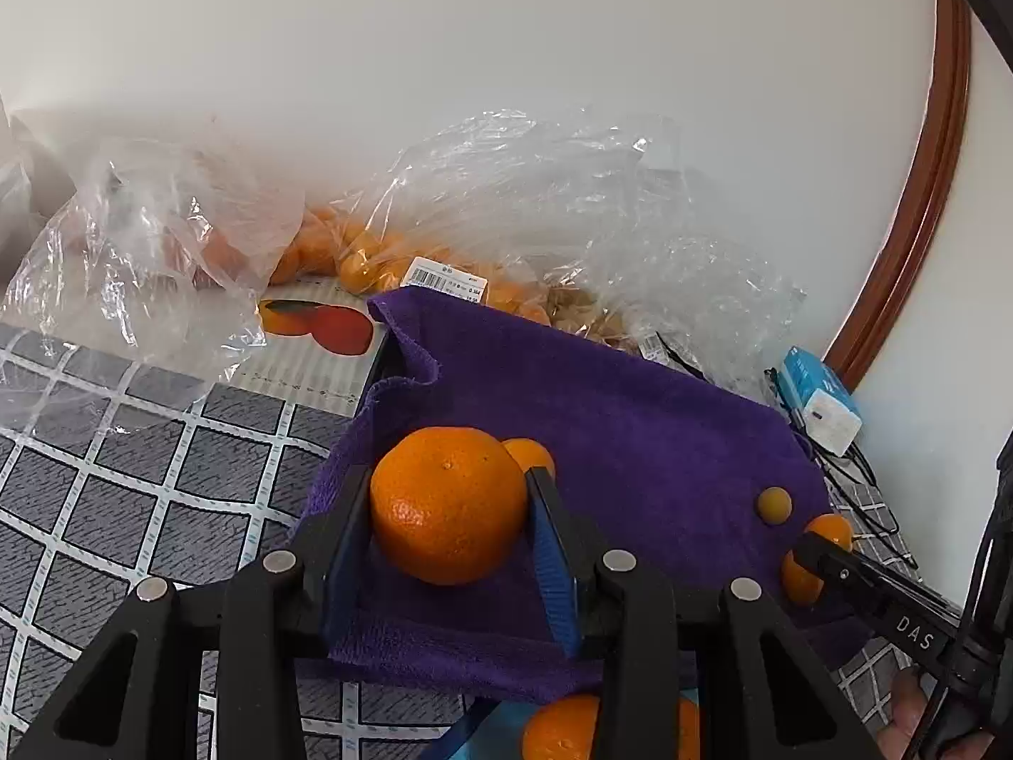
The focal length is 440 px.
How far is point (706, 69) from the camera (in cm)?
29.9
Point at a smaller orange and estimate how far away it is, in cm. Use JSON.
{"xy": [527, 451], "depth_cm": 18.7}
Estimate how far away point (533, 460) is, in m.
0.185
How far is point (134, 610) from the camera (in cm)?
5.5
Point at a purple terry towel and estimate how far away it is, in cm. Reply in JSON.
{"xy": [666, 458], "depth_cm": 25.9}
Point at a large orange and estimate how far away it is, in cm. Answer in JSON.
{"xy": [448, 490], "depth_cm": 10.0}
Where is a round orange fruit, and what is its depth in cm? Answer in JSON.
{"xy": [559, 734], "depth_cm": 9.6}
